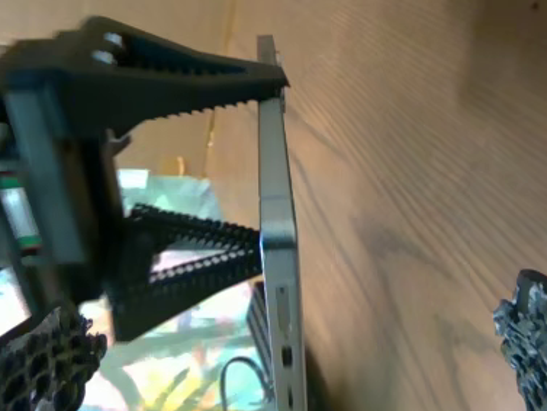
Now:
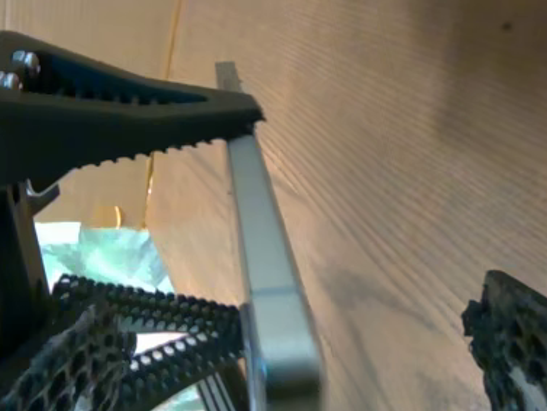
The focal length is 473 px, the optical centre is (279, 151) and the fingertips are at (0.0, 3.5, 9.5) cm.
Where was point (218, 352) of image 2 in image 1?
[251, 263]
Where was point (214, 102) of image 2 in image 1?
[250, 73]
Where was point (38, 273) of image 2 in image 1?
[118, 200]
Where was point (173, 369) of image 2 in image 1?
[218, 273]
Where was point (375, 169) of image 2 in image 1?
[409, 132]
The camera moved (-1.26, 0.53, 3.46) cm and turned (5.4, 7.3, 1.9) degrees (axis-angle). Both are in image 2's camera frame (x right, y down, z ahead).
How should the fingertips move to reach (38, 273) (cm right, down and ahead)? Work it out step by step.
Same point in image 1: (118, 200)
Lens distortion: small, but the shift is too small to rely on once the turn is undone
Estimated depth ≈ 15.7 cm
Right of the camera = (x − centre x) × depth ÷ focal length = (38 − 279) × 15.7 ÷ 473 = -8.0 cm
Down from the camera = (y − centre y) × depth ÷ focal length = (273 − 151) × 15.7 ÷ 473 = 4.0 cm
From the fingertips = (right, down, depth) − fingertips = (-8.0, 4.0, 15.7) − (0.0, 3.5, 9.5) = (-8.0, 0.5, 6.2) cm
If I closed now, would that point be between the fingertips? no
